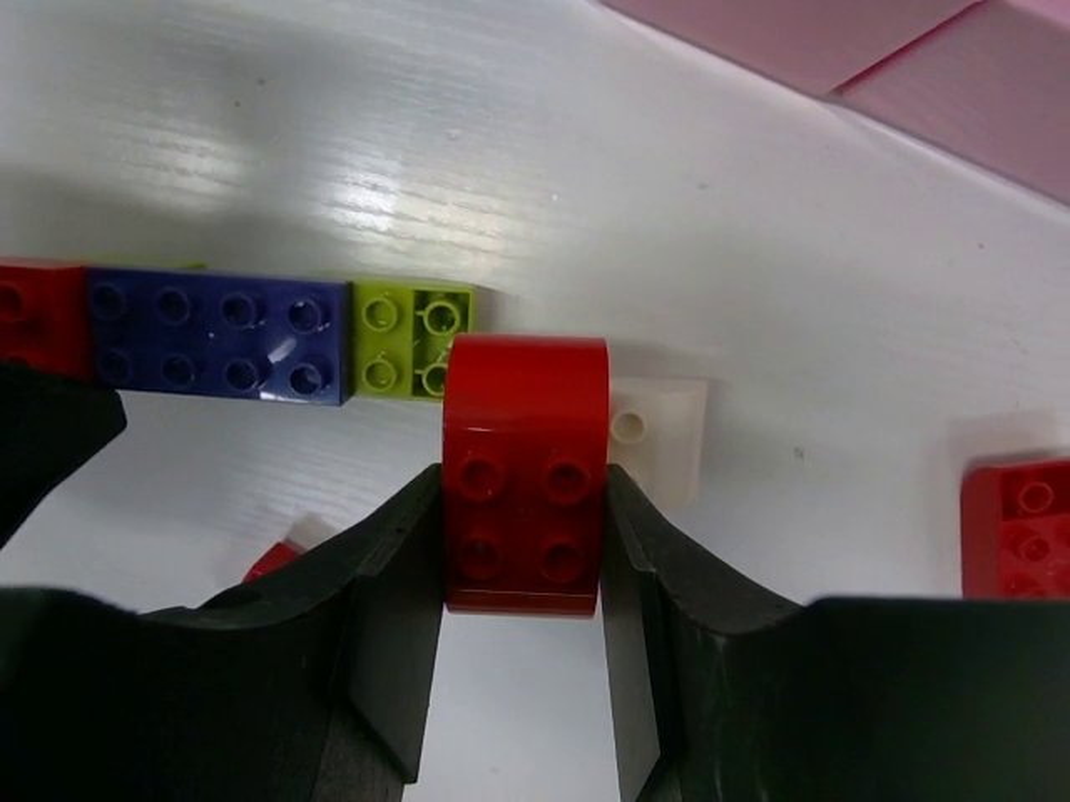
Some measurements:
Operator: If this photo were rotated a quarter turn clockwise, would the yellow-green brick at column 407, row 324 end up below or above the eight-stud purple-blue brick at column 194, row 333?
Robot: below
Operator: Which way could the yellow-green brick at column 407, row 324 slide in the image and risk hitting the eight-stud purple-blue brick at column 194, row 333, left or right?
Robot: left
